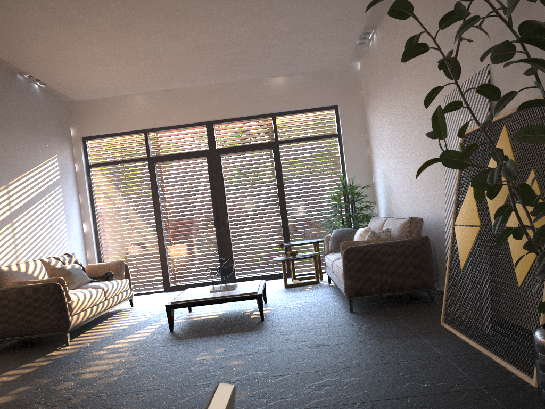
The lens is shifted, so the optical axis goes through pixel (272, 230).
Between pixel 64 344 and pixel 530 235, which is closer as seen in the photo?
pixel 530 235

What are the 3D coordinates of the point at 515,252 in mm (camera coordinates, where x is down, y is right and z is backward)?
(134, 1496, -2902)

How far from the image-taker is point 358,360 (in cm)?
334

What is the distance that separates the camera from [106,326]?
229 inches

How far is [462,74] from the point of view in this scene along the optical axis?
4006 millimetres

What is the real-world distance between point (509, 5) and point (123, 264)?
6110mm

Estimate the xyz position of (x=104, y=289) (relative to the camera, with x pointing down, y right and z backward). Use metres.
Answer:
(0.76, -2.18, -6.11)

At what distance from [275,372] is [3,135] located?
5.06 m

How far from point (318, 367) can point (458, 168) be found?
1618 mm

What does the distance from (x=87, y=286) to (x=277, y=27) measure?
4116mm

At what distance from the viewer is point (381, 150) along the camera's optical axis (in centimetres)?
726

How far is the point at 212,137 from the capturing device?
27.3ft

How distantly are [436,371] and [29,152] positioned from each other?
6237 mm

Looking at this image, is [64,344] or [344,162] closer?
[64,344]

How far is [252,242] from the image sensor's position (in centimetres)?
843

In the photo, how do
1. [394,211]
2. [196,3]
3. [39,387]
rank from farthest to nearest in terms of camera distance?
[394,211] → [196,3] → [39,387]

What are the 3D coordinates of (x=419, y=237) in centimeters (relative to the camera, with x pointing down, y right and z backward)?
(8, 152, -489)

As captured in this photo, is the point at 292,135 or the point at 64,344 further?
the point at 292,135

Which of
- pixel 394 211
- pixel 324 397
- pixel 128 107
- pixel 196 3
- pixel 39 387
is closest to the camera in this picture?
pixel 324 397

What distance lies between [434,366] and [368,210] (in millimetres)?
5344

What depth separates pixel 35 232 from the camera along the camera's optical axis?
21.9 feet

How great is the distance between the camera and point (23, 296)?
4923 mm

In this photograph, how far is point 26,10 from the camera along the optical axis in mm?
4697
